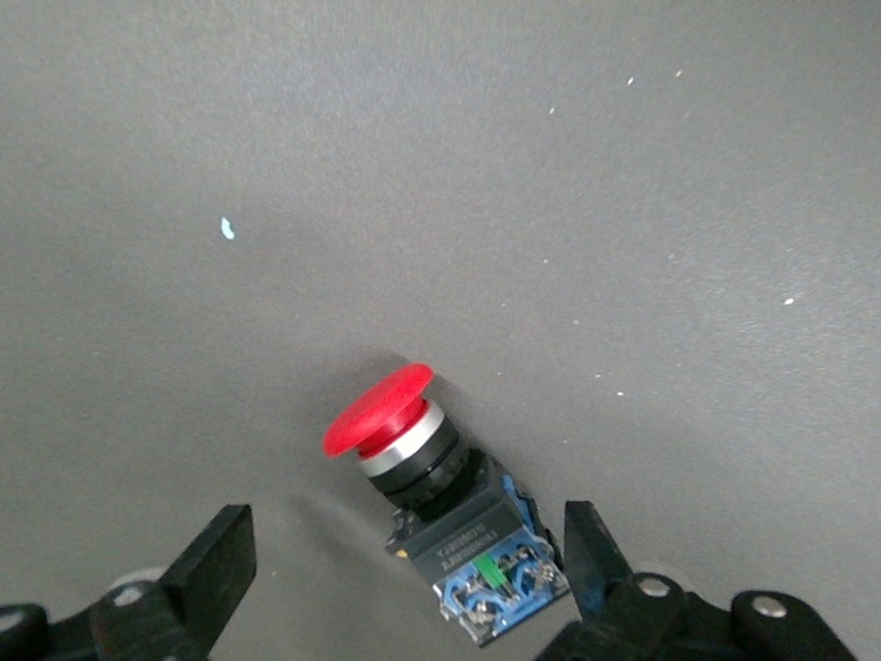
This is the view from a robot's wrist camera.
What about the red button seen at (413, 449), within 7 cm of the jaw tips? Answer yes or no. yes
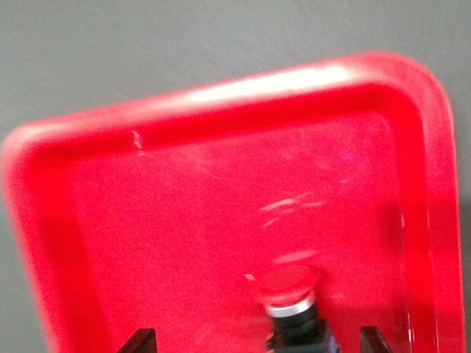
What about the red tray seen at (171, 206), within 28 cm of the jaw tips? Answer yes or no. yes
